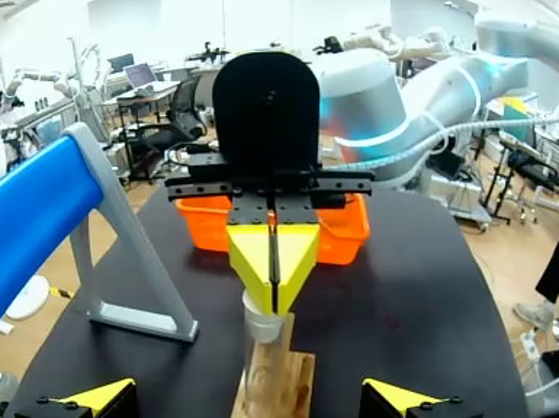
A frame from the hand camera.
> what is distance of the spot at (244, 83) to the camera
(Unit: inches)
Around 6.9 inches.
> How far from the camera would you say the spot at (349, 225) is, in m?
It's roughly 0.559 metres from the lens.
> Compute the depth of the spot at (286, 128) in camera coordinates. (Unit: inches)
7.6 inches, roughly.
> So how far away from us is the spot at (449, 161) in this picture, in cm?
About 204.2 centimetres from the camera.
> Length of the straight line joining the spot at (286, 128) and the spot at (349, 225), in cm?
I get 39.4 centimetres.
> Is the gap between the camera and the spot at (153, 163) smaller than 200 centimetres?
Nope
